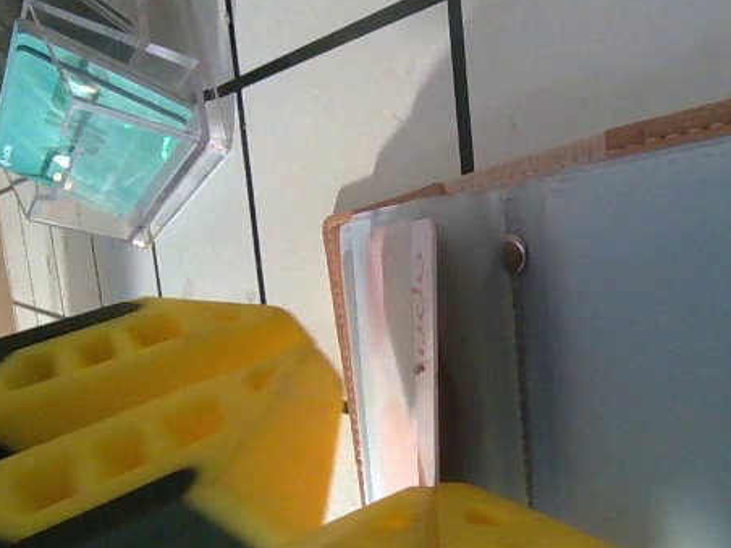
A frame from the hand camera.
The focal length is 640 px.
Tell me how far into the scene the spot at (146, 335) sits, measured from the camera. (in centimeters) About 13.8 cm.
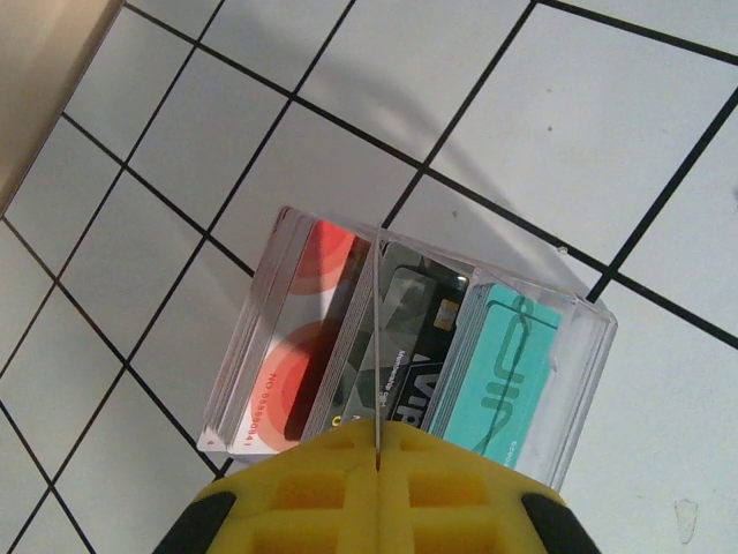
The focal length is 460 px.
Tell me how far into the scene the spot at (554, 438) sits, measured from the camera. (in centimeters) About 18.8 cm.
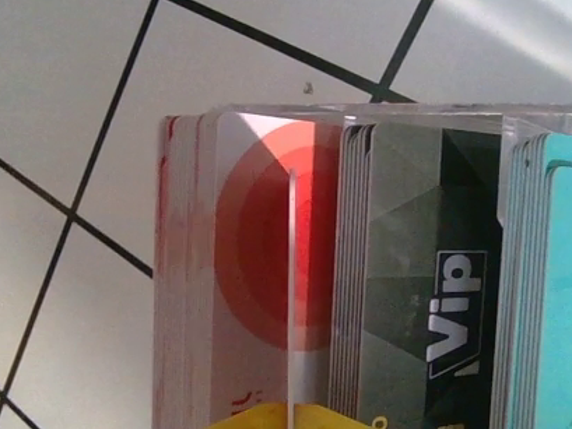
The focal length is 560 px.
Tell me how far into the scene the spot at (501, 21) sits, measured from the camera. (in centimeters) About 16.4 cm.
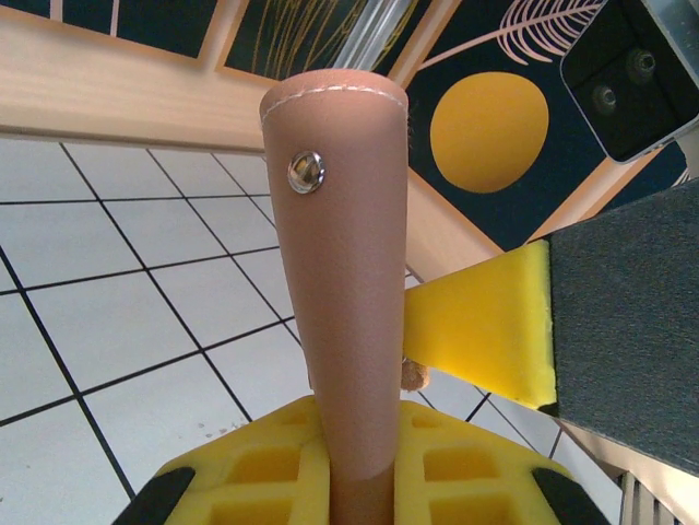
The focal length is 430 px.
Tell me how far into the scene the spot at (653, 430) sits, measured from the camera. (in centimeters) About 7.6 cm.
